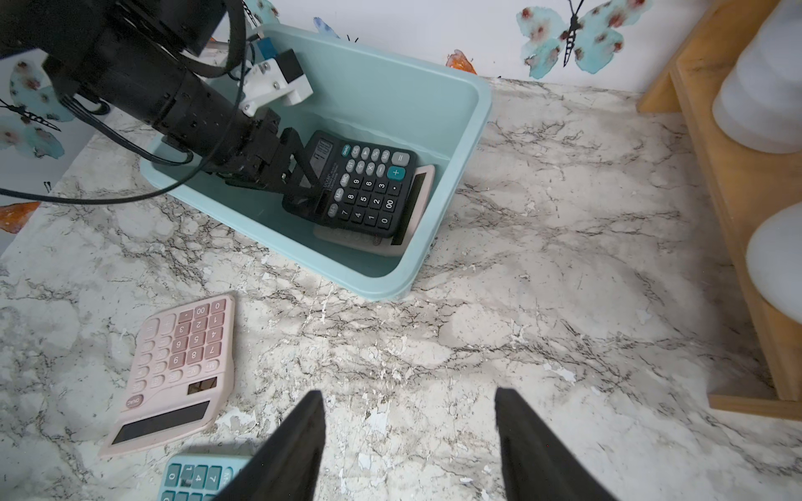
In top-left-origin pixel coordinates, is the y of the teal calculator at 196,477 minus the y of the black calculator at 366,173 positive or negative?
Positive

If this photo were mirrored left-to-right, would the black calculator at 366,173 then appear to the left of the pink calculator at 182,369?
Yes

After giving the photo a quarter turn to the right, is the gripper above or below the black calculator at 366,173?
Below

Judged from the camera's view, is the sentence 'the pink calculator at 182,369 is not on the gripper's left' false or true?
False

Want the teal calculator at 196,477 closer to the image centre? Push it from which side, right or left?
Left

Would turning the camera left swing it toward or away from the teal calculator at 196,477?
Toward

